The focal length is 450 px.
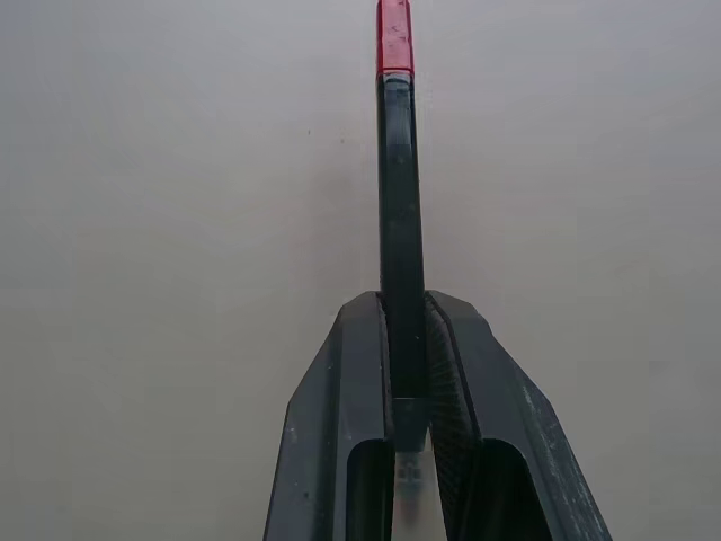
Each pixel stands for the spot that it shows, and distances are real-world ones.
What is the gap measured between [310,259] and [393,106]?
4.4cm

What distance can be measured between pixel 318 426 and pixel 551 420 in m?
0.033

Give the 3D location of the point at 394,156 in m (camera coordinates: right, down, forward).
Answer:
(0.008, -0.026, 0.098)

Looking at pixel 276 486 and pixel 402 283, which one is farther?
pixel 402 283

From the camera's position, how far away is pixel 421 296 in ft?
0.297

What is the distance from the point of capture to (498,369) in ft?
0.227

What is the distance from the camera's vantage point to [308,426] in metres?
0.062

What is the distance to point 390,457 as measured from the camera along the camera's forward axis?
2.38 inches

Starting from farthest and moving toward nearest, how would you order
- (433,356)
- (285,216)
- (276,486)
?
(285,216) → (433,356) → (276,486)

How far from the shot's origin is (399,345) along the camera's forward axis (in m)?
0.087

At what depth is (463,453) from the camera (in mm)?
63

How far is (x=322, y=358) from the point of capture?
73mm

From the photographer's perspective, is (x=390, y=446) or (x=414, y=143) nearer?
(x=390, y=446)

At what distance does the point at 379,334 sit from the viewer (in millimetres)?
76

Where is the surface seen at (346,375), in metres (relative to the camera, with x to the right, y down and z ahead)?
(-0.002, 0.016, 0.068)

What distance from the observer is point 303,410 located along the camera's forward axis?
65mm

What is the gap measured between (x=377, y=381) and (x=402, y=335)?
0.073 feet

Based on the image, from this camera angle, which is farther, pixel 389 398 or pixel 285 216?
pixel 285 216

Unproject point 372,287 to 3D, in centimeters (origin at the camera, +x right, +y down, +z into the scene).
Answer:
(0.3, 0.4, 11.1)

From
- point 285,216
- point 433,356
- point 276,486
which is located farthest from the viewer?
point 285,216

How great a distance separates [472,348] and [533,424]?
0.049 ft
